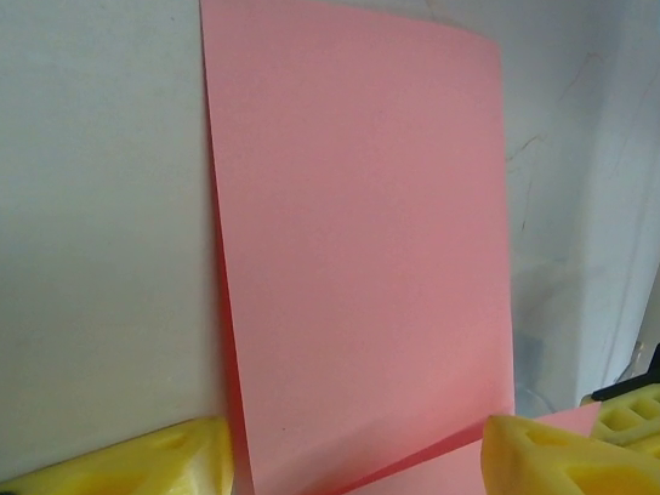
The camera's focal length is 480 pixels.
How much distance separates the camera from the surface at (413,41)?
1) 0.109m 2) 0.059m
1
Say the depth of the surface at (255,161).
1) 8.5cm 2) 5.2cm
1
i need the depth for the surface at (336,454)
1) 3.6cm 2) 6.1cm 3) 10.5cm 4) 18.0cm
3
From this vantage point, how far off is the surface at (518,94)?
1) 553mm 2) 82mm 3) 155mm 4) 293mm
3
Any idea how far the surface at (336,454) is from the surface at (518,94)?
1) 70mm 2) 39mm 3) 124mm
3
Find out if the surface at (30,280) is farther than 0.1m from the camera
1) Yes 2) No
2
